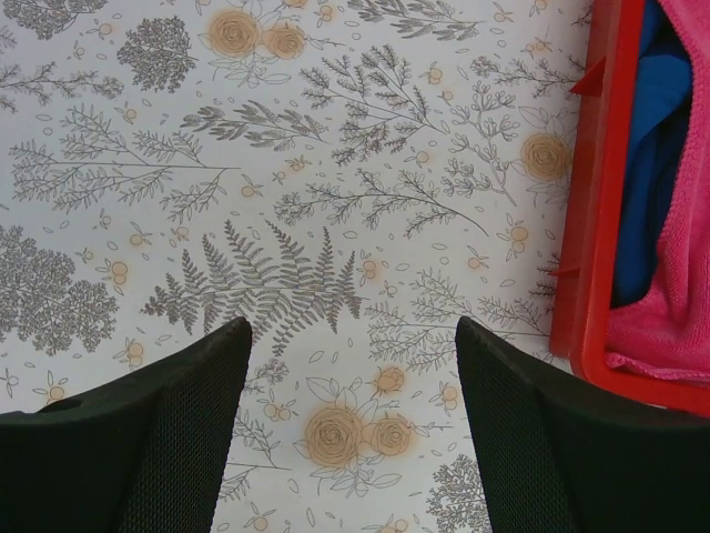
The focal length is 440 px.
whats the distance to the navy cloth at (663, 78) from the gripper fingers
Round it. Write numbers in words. twenty-five centimetres
